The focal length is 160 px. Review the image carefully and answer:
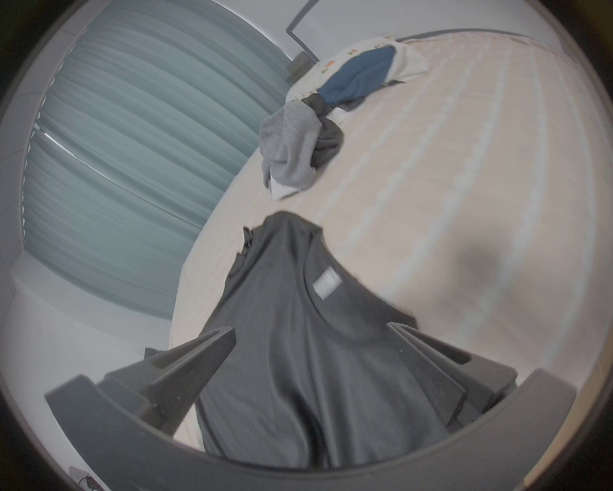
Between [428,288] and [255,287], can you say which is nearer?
[428,288]

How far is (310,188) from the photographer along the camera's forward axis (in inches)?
11.97

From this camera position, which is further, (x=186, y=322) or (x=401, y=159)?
(x=186, y=322)

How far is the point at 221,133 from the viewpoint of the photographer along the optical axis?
3.529ft

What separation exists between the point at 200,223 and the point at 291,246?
59.21 inches

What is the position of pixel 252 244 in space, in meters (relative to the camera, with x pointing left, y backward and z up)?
(0.116, -0.344, 0.003)

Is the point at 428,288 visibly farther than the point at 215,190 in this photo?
No

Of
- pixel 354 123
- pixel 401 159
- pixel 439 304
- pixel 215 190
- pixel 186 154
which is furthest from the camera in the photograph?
pixel 215 190

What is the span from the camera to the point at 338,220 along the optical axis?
0.737 feet

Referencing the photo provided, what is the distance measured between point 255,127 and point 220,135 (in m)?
0.290

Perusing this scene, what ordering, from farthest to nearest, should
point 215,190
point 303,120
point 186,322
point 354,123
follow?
point 215,190 → point 186,322 → point 354,123 → point 303,120

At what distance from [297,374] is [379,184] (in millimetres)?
256

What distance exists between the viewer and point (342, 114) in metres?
0.349

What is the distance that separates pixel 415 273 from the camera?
0.133m

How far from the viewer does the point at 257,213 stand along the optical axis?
434 millimetres

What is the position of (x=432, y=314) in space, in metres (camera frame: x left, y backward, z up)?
(-0.105, -0.110, -0.056)

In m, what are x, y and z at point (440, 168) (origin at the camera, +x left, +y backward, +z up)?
(-0.154, -0.146, 0.088)

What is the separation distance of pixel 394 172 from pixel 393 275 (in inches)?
5.32

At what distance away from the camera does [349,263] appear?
0.186 metres

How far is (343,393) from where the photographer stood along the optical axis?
12.4 centimetres

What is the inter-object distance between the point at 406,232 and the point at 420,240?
17 millimetres

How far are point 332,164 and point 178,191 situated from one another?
1467 mm

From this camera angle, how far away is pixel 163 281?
150.6cm
